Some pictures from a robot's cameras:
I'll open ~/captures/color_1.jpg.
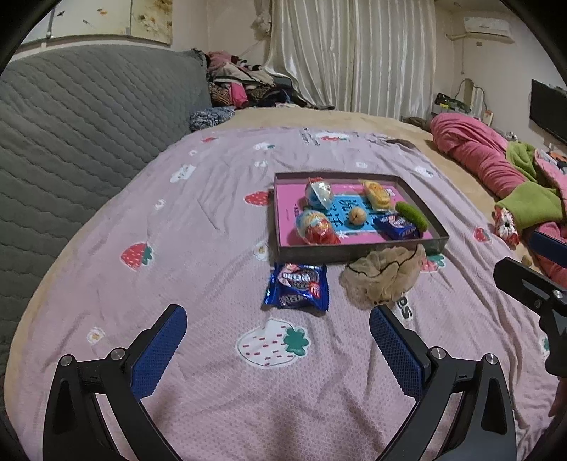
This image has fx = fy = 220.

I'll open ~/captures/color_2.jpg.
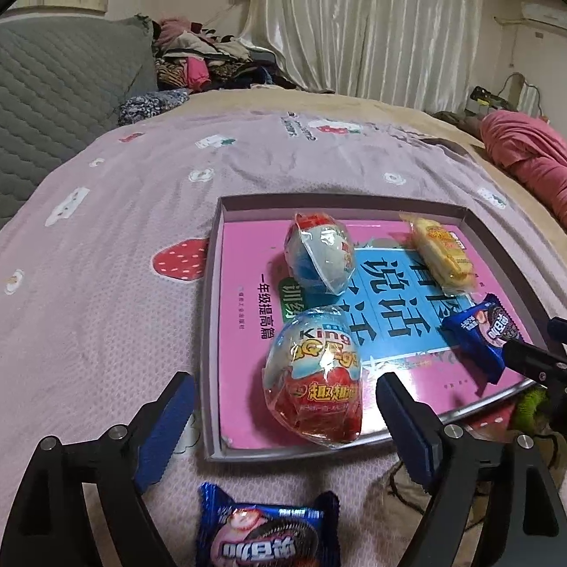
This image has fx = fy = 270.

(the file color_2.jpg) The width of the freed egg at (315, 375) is 5.0 centimetres.
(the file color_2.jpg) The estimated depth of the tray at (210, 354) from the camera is 15.6 centimetres.
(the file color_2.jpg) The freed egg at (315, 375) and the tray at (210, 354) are 6.8 centimetres apart.
